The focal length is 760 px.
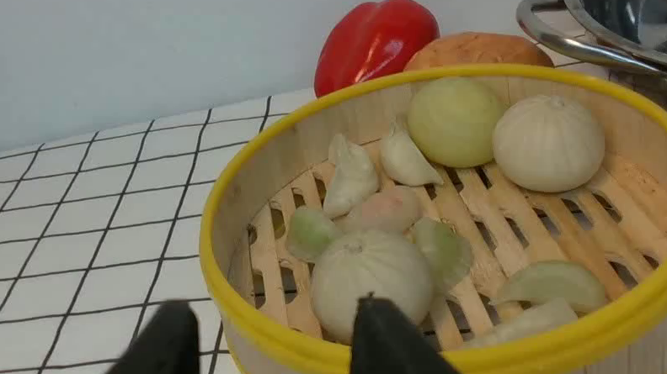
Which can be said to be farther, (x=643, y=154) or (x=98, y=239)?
(x=98, y=239)

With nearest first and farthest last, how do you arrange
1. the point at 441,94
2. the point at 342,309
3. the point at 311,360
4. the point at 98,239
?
the point at 311,360, the point at 342,309, the point at 441,94, the point at 98,239

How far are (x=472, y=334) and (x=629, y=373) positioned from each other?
0.07 metres

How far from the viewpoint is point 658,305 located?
264mm

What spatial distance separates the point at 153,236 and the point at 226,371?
5.30 inches

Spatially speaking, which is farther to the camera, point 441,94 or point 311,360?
point 441,94

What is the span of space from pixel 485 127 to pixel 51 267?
266 mm

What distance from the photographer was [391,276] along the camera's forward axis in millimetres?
317

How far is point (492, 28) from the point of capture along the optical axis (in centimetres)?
57.3

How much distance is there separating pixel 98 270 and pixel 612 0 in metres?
0.36

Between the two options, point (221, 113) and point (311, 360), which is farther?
point (221, 113)

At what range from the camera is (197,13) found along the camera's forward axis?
0.55 meters

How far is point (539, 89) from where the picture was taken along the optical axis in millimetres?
408

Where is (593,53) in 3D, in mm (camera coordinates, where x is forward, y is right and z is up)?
(401, 131, 68)

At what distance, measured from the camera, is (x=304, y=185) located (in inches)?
16.48

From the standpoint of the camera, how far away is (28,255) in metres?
0.47

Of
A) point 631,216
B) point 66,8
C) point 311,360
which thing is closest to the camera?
point 311,360

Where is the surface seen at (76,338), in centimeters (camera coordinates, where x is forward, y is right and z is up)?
(39.4, -13.6, -8.0)

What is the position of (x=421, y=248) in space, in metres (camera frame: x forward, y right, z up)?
(0.352, 0.040, -0.028)

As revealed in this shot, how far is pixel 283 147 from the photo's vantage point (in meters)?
0.41

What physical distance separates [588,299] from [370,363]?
0.767 ft

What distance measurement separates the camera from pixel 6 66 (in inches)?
22.40

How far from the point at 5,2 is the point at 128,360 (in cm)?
52.3
